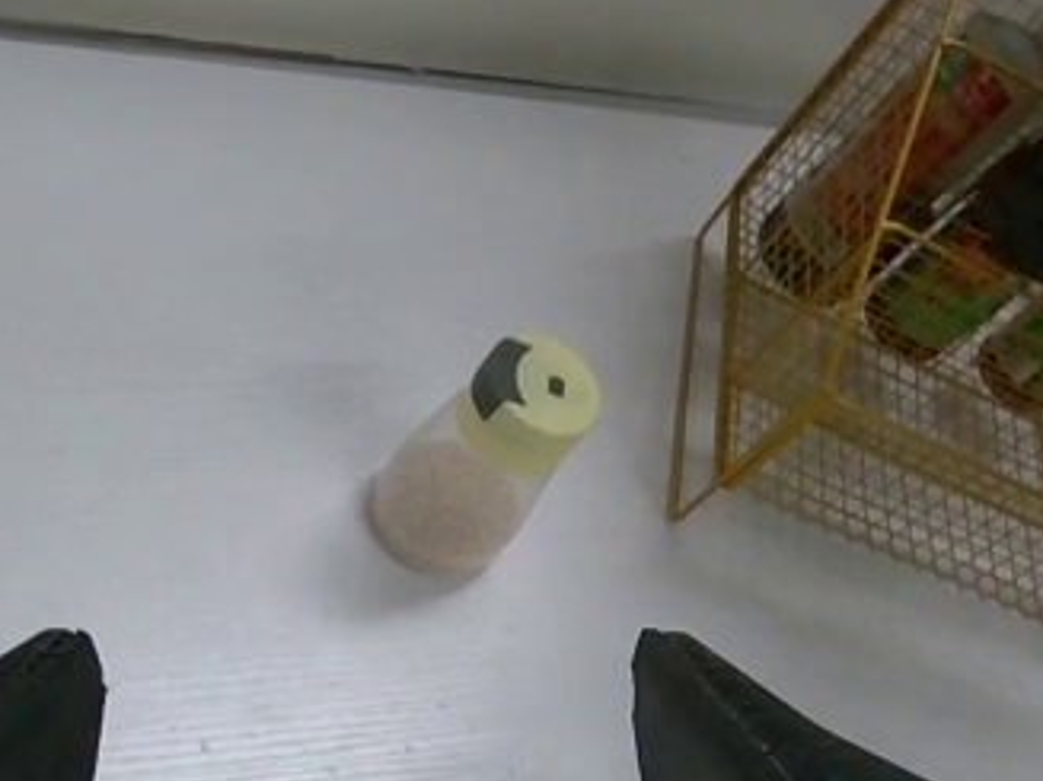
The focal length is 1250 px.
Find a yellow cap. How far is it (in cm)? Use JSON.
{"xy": [527, 403], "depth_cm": 45.8}
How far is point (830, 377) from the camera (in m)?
0.53
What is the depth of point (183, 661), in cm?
47.1
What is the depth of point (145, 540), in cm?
49.0
